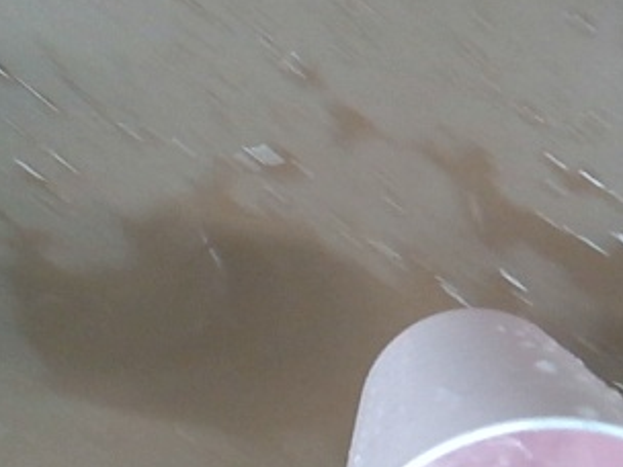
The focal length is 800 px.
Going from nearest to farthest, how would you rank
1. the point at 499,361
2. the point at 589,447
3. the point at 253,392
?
the point at 499,361 → the point at 589,447 → the point at 253,392

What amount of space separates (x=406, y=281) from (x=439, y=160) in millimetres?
50

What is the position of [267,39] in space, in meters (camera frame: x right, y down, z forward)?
(-0.016, -0.072, 0.305)

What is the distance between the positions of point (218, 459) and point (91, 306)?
0.273 ft

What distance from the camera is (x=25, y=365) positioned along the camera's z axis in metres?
0.337

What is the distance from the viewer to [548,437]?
0.207 meters

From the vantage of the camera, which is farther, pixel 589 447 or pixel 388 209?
pixel 388 209

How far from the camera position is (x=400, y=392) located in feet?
0.553

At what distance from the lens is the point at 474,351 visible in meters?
0.174

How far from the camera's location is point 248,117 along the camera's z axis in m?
0.311

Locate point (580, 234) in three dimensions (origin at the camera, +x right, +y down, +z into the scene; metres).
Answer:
(0.107, 0.000, 0.308)

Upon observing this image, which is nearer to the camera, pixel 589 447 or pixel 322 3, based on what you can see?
pixel 589 447

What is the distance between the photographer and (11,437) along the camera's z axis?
1.126ft

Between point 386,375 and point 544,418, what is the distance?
65mm

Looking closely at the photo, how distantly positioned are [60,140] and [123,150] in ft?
0.081

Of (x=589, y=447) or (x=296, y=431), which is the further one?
(x=296, y=431)

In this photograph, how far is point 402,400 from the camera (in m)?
0.163

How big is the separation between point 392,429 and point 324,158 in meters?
0.174

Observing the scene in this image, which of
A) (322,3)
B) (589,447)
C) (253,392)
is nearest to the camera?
(589,447)

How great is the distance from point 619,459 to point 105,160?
223 mm

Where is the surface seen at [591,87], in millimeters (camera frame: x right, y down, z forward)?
(107, -56, 298)

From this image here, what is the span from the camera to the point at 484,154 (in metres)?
0.306

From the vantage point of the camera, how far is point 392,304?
320 mm
